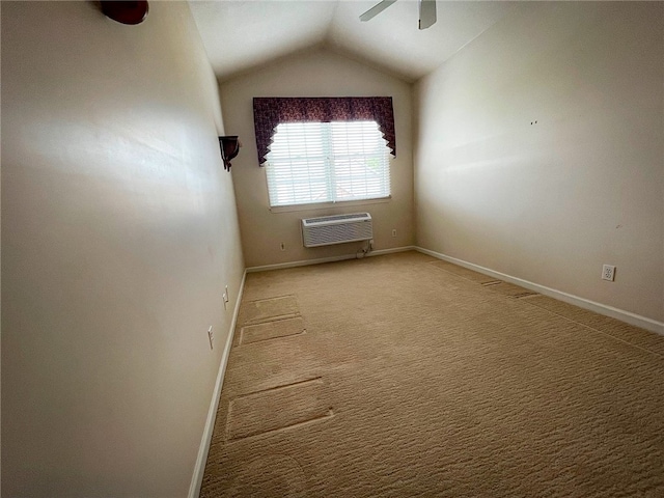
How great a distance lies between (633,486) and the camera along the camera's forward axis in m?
0.96

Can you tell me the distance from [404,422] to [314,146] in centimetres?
350

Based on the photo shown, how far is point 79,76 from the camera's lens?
25.4 inches

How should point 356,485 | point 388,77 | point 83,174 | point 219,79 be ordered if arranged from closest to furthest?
point 83,174 → point 356,485 → point 219,79 → point 388,77

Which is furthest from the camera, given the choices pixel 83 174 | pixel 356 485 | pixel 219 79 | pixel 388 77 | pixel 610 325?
pixel 388 77

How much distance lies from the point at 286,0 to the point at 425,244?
3394 mm

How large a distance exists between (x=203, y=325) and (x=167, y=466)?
0.67 metres

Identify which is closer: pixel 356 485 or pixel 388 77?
pixel 356 485

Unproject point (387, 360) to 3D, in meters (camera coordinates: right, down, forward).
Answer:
(0.35, 0.71, 1.74)

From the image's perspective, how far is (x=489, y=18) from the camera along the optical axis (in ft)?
8.34

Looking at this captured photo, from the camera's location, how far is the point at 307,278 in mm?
3527

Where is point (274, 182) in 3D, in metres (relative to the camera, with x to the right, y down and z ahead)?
(-0.81, -0.94, 3.85)

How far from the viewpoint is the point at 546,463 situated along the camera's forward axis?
3.45 feet

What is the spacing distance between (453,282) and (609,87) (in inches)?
76.7

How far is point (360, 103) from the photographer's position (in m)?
3.88

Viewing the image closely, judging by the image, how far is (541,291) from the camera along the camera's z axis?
2572 mm

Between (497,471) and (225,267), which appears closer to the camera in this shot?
(497,471)

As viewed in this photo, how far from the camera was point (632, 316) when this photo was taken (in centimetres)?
193

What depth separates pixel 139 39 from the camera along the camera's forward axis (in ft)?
3.41

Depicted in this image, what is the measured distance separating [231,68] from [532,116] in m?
3.19

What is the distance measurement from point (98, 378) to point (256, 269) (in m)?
3.46

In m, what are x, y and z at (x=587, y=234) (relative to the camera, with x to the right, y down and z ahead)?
(2.01, -0.11, 2.15)
